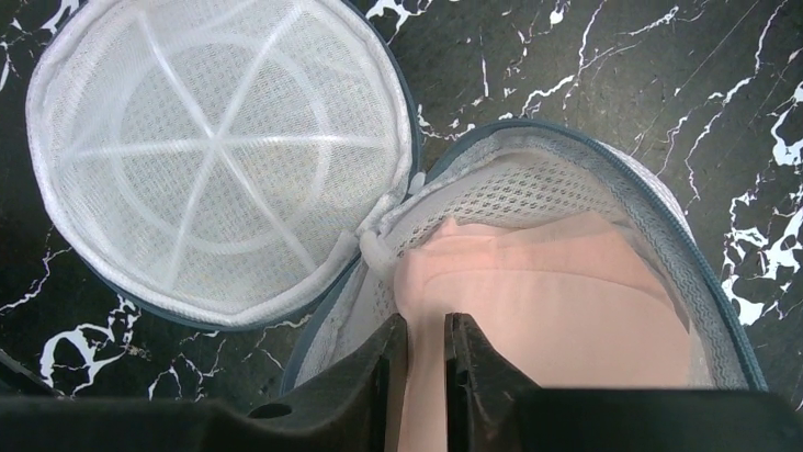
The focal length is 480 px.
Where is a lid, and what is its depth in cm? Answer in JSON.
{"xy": [223, 142], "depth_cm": 19.7}
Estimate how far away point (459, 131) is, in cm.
22.2
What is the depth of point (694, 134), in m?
0.232
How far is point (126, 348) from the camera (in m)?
0.217
